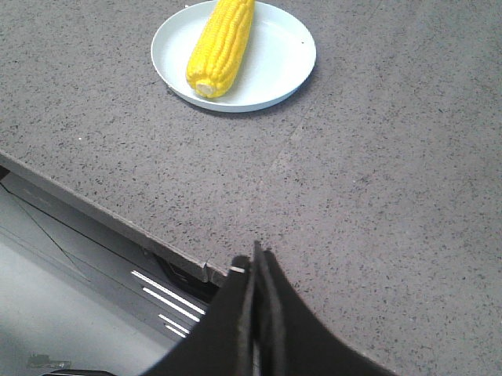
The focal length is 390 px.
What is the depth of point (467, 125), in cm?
41.1
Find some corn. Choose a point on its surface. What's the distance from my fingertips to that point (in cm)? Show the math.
Where the fingertips would meet: at (258, 284), depth ≈ 11.7 cm
Corn: at (220, 48), depth ≈ 39.3 cm
Forward = object depth − fingertip depth = 39.3 − 11.7 = 27.6 cm
Right of the fingertips ≈ -3.1 cm
Down from the fingertips ≈ -16.4 cm
Distance = √(forward² + right² + down²) = √(27.6² + (-3.1)² + (-16.4)²) = 32.3 cm
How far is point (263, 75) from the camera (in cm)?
44.0
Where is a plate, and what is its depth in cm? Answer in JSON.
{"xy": [278, 66], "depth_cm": 44.9}
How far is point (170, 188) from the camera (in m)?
0.354
